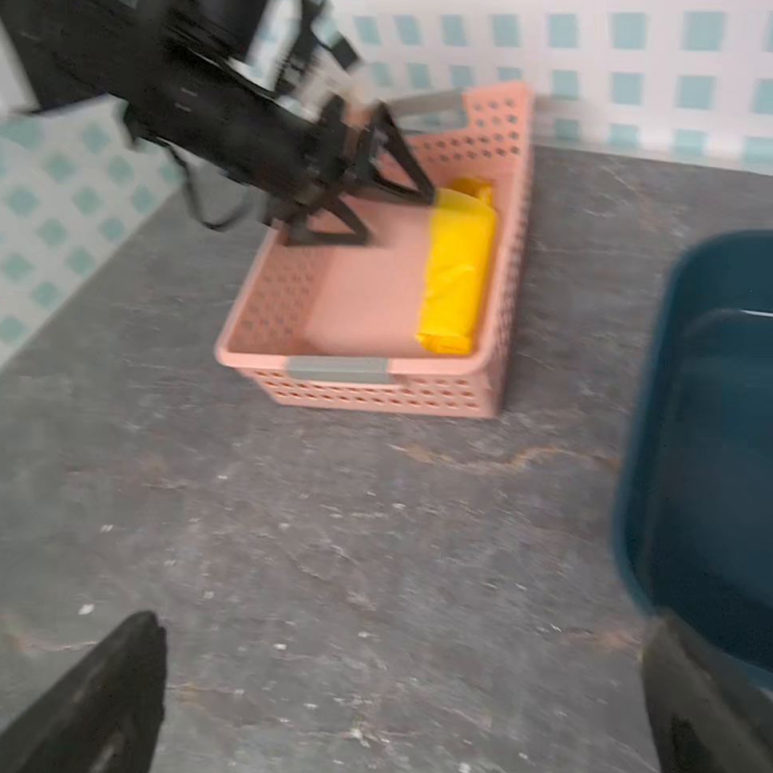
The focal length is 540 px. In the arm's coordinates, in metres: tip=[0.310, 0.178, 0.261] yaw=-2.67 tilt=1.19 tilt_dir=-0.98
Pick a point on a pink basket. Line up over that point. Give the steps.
Pink basket: pixel (316, 336)
Where the gripper would land: (533, 767)
Offset right in the image ≈ -0.145 m
Offset up in the image ≈ 0.304 m
Image right, in the arm's axes = (cos(yaw), sin(yaw)) = (cos(-2.67), sin(-2.67)) = (-0.891, -0.454)
Image up, in the arm's axes = (-sin(yaw), cos(yaw)) = (0.454, -0.891)
Move = offset right * image right + offset up * image up = -0.145 * (-0.891, -0.454) + 0.304 * (0.454, -0.891) = (0.267, -0.205) m
Goal = tip + move = (0.310, 0.178) + (0.267, -0.205) = (0.577, -0.027) m
Length of the move = sqrt(0.267^2 + (-0.205)^2) = 0.337 m
Lined up already (within 0.02 m)? 0.337 >= 0.02, so no
